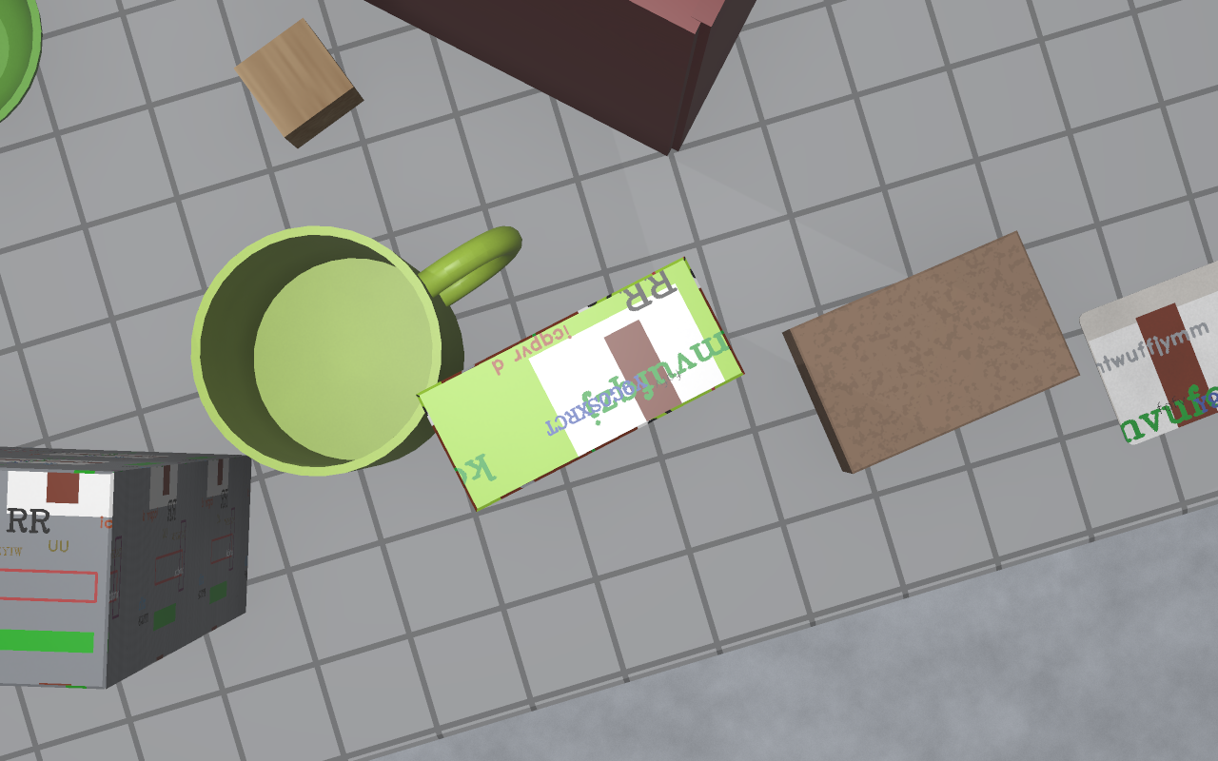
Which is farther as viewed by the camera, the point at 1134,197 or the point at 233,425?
the point at 1134,197

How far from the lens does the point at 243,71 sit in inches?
28.41

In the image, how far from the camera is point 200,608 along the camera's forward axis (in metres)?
0.664

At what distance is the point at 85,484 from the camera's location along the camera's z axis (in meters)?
0.541

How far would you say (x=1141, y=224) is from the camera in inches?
29.62

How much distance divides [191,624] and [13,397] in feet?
0.504

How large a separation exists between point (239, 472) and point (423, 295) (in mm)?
124

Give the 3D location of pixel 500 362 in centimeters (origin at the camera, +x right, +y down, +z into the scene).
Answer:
(-3.1, -0.5, 55.9)

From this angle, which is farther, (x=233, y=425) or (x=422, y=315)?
(x=422, y=315)

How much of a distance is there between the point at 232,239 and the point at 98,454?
10.5 cm

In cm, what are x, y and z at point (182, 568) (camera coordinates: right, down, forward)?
(-13.7, 6.1, 63.3)

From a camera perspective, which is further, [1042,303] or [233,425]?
[1042,303]

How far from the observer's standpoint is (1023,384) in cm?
71.7

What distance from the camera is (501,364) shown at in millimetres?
559

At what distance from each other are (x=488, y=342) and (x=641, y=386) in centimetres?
20.1

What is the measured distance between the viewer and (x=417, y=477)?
0.751 meters

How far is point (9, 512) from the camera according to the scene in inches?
21.29

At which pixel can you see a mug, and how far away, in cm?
(333, 345), 74.8 cm
